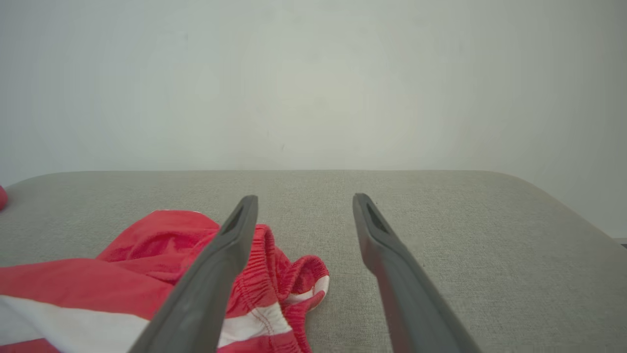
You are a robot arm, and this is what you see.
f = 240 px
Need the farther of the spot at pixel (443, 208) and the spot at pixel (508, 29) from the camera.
spot at pixel (508, 29)
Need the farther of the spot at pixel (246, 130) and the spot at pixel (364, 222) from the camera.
spot at pixel (246, 130)
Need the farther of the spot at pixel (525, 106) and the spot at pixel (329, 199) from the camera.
spot at pixel (525, 106)
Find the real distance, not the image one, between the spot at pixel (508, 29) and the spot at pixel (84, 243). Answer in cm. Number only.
80.5
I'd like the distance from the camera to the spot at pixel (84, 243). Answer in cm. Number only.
27.0
